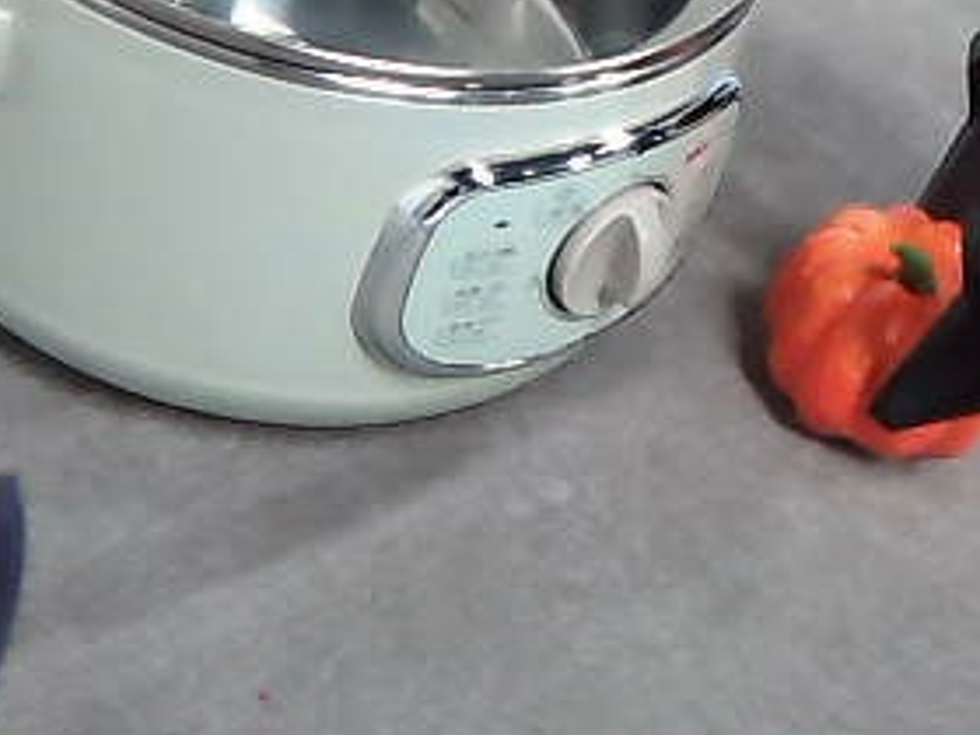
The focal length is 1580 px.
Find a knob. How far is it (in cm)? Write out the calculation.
Location: (621, 250)
Edge pixels: (562, 310), (669, 204)
Size in the image = sqrt((669 - 562)^2 + (310 - 204)^2) = 151 px
True size ≈ 3.8 cm
Distance from the camera = focal length * true size / size in the image = 1580 * 3.8 / 151 = 39.8 cm
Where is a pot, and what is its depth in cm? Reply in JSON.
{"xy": [295, 1], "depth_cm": 49.5}
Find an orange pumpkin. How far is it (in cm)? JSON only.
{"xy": [855, 299], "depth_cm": 47.3}
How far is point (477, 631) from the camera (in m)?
0.413
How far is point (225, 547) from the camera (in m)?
0.411
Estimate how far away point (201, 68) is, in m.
0.340
